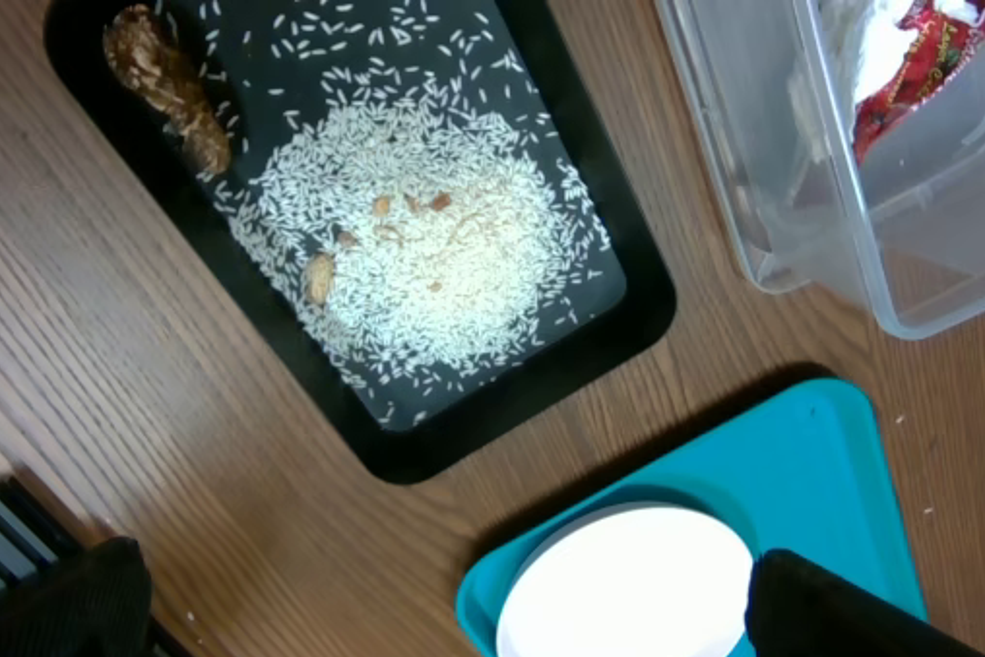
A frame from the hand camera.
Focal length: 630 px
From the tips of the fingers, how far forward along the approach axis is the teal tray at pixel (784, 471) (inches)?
11.1 in

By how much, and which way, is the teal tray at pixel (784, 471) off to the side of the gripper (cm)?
22.8 cm to the right

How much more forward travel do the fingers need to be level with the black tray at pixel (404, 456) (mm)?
230 mm

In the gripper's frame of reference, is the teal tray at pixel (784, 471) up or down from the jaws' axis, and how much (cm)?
19.2 cm down

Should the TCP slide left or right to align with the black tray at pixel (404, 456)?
left

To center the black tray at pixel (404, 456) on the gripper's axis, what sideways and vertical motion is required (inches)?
1.1 in to the left, 5.6 in down

